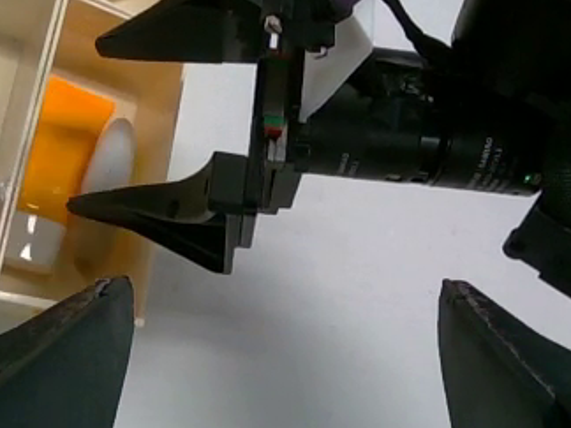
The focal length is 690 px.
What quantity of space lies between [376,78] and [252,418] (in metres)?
0.27

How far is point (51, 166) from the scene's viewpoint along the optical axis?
402mm

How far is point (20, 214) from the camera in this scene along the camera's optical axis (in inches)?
15.04

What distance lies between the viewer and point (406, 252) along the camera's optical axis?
56.0cm

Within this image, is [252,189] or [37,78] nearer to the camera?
[252,189]

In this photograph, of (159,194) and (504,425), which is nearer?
(504,425)

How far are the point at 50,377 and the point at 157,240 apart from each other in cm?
21.7

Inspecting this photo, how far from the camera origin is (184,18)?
0.32m

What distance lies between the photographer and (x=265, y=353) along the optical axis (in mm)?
469

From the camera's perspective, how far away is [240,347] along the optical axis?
0.46 metres

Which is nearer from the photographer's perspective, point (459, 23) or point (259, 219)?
point (459, 23)

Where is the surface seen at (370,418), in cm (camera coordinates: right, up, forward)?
(6.3, -15.0, 50.6)

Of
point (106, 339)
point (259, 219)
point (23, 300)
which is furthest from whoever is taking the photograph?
point (259, 219)

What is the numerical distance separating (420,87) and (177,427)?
26.6cm

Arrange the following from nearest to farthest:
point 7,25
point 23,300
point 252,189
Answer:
point 252,189, point 23,300, point 7,25

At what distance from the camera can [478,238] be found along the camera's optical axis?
2.006 feet

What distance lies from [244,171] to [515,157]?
0.12 meters

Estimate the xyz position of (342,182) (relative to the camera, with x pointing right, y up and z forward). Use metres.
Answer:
(0.045, 0.025, 0.538)

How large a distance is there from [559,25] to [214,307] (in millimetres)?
297

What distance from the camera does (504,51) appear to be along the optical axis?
24.0 centimetres

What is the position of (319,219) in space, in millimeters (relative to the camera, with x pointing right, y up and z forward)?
(26, -4, 518)

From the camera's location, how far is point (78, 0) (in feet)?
1.22
